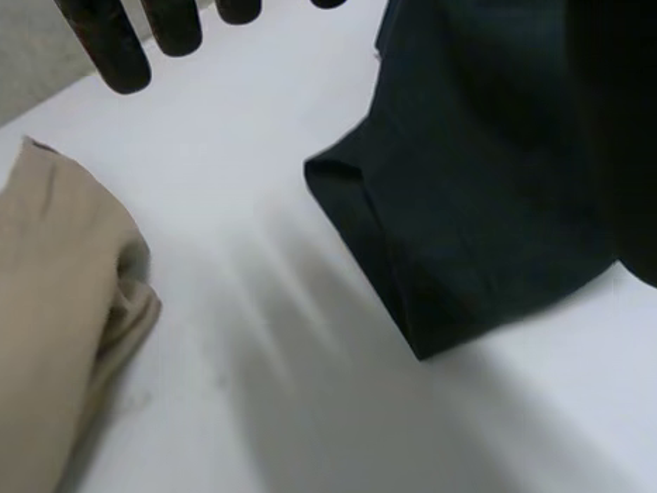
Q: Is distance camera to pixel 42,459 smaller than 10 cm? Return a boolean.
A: false
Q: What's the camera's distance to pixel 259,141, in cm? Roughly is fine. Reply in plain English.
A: Pixel 259,141 sits 39 cm from the camera.
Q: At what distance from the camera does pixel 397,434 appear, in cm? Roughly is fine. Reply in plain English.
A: The distance between the lens and pixel 397,434 is 20 cm.
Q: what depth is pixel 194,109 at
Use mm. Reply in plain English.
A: Along the camera's viewing axis, pixel 194,109 is 467 mm out.
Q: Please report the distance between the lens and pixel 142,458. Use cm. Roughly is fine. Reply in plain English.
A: The depth of pixel 142,458 is 23 cm.
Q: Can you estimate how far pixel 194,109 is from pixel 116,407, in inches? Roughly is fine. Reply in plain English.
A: The segment joining pixel 116,407 and pixel 194,109 has a length of 11 in.
